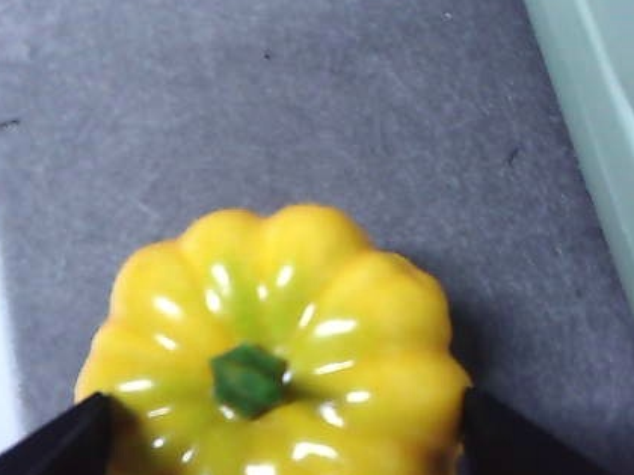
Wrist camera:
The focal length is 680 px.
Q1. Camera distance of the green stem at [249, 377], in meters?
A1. Roughly 0.110 meters.

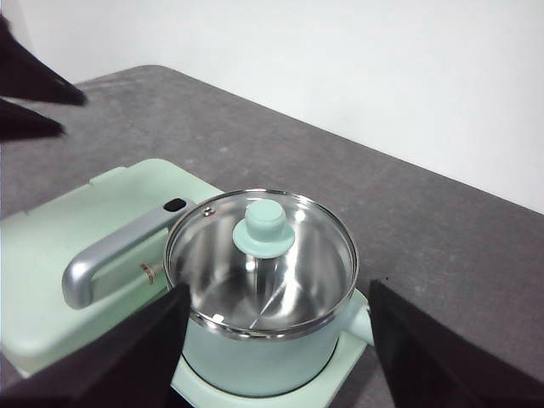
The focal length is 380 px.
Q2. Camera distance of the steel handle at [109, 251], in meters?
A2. Roughly 0.321 meters.

